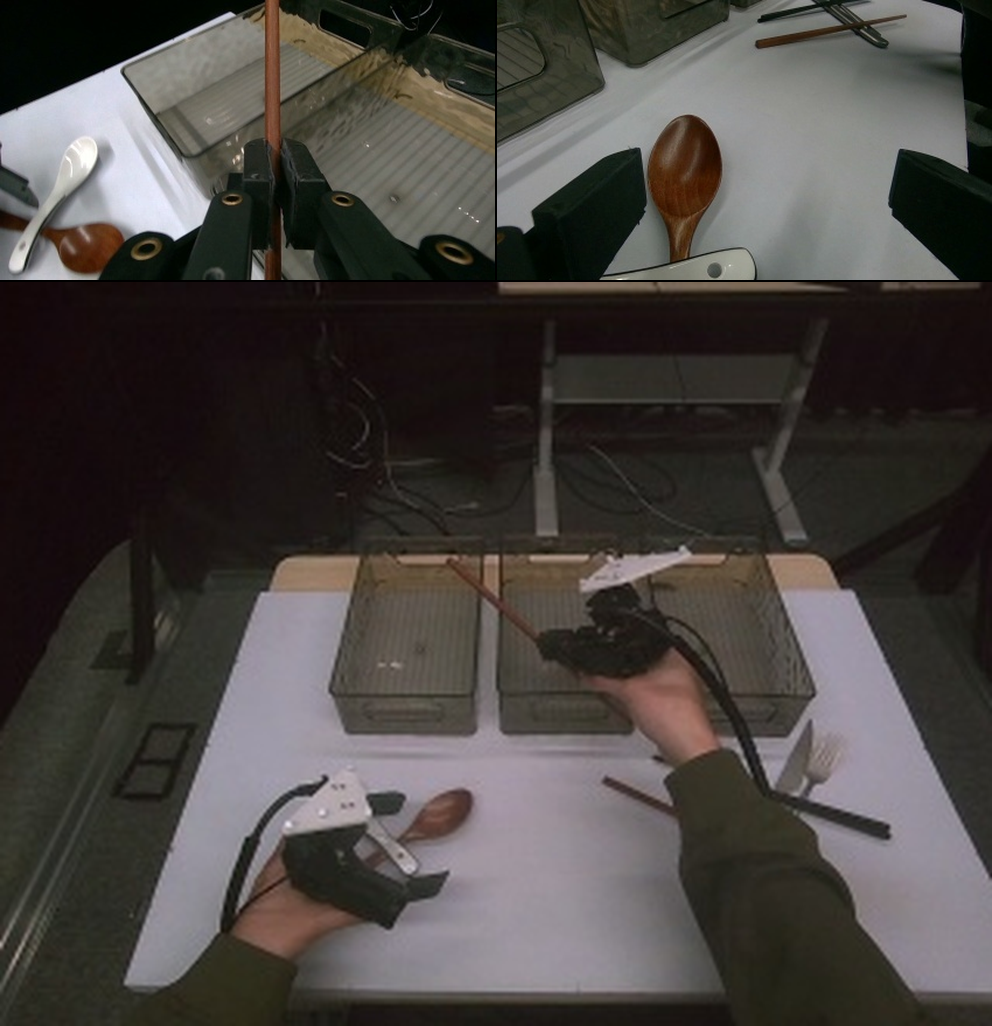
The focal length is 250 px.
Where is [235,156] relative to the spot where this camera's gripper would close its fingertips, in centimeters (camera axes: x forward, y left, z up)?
(9.7, 1.9, -0.7)

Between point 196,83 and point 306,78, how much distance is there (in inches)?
5.71

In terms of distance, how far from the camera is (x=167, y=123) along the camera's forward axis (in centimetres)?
31.5

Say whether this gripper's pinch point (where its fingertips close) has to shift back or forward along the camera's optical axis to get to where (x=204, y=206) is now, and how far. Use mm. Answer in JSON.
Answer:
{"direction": "forward", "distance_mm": 127}

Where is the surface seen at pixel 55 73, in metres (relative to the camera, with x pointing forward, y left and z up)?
(0.566, 0.432, 0.151)

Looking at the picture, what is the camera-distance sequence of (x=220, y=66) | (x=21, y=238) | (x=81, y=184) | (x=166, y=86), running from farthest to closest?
(x=220, y=66), (x=166, y=86), (x=81, y=184), (x=21, y=238)

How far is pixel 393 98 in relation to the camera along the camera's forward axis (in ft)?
0.98

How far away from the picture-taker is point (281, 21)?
0.36 m

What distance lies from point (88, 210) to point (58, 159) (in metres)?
0.09

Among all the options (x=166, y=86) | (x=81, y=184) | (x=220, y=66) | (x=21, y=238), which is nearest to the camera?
(x=21, y=238)

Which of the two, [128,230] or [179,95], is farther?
[179,95]

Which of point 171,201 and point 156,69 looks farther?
point 156,69

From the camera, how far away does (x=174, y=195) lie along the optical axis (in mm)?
251

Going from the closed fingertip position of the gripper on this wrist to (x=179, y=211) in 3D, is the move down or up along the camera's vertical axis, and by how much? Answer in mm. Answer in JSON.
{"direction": "down", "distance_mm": 61}

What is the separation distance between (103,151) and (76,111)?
0.320 feet

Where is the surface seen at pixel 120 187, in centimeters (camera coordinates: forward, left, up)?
(26.4, 13.2, -4.9)

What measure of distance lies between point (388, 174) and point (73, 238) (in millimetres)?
290

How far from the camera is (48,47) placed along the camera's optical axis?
0.54 meters

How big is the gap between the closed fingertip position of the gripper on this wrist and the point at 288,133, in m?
0.09

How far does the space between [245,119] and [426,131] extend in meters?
0.19

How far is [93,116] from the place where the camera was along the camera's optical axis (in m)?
0.34

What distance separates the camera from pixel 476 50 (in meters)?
0.23

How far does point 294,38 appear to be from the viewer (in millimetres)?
390

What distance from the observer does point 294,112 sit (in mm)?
225

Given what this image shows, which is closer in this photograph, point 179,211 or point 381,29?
point 179,211

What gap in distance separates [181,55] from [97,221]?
19.7cm

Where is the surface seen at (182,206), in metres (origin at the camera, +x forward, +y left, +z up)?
(0.242, 0.062, -0.064)
